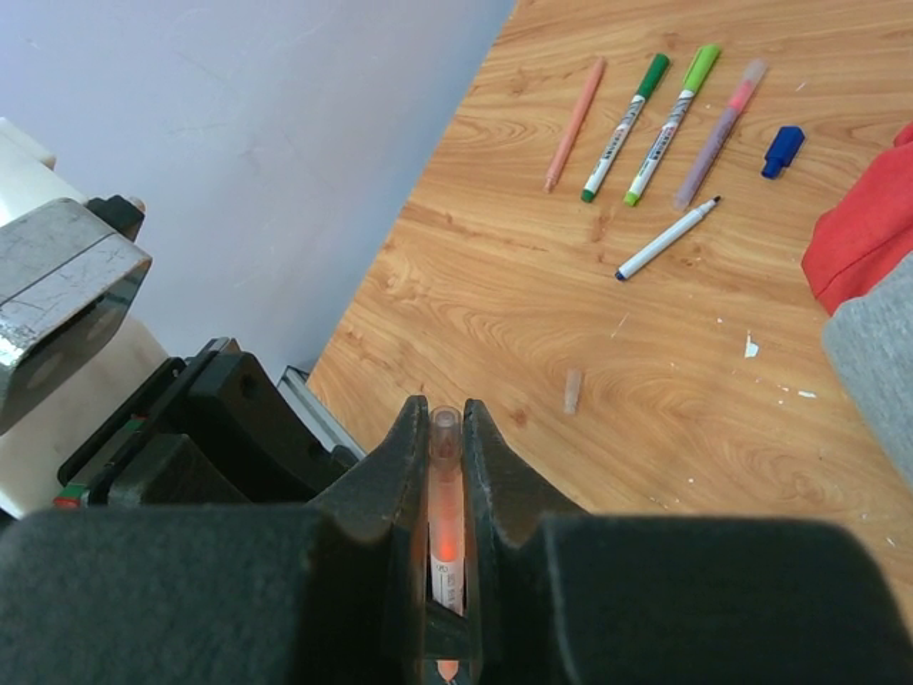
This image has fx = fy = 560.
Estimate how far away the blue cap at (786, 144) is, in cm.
33.0
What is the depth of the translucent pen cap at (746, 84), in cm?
40.0
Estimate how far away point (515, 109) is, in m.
0.609
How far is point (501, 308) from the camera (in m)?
0.501
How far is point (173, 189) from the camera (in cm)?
61.4
